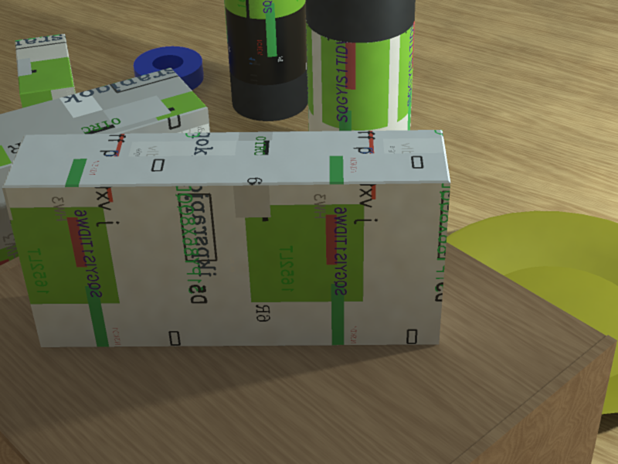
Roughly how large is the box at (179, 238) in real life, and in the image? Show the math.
Real size ≈ 18.5 cm
Endpoints: (15, 240), (446, 237)
Size in pixels = √((446 - 15)² + (240 - 237)²) = 431 px
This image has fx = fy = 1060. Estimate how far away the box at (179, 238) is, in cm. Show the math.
Distance from the camera = focal length × real size / size in pixels = 1060 × 18.5 / 431 = 45.5 cm
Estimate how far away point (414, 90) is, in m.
1.07
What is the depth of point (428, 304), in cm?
47.6
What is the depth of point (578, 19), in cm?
118.4
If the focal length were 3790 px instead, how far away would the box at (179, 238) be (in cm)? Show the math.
Distance from the camera = focal length × real size / size in pixels = 3790 × 18.5 / 431 = 162.7 cm
